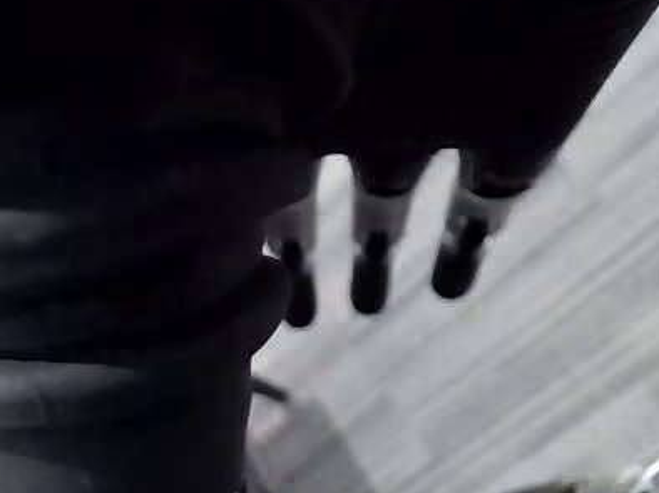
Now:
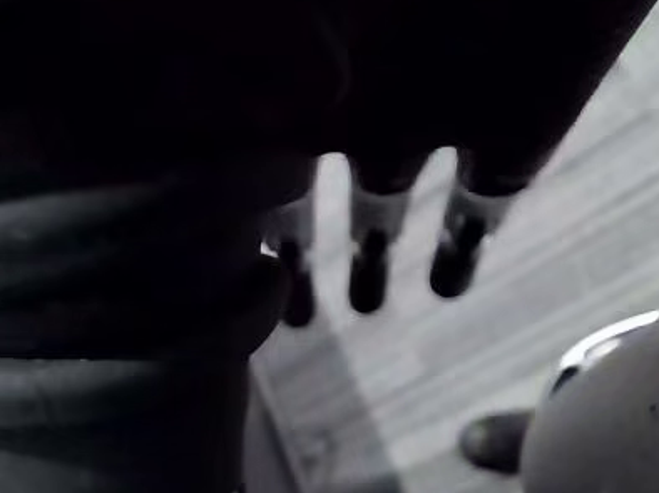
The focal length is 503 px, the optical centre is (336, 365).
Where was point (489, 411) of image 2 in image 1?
[502, 491]
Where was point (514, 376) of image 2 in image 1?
[520, 454]
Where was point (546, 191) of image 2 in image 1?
[517, 279]
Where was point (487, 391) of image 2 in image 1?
[497, 472]
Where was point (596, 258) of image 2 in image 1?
[576, 332]
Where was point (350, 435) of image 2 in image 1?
out of view
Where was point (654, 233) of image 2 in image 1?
[626, 304]
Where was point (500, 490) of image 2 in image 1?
out of view
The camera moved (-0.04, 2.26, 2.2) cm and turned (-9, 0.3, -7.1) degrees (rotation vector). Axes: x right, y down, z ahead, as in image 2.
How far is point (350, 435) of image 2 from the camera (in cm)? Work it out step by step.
Match in image 1: out of view, so can't triangulate
Depth ≈ 63.2 cm
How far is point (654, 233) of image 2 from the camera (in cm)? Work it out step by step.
Match in image 1: (626, 304)
Lens distortion: small
Without the rotation = (626, 304) rotated by (9, -0.3, 7.1) degrees = (640, 260)
Parallax in y = 260 − 233 = 27 px
Pixels from centre = 260 − 365 = -105 px
Depth = (focal length × move down − pixels from centre × move ahead) / parallax = (503 × 2.26 − (-105) × 2.2) / 27 = (1136.78 − (-231)) / 27 = 1367.78 / 27 = 50.7 cm
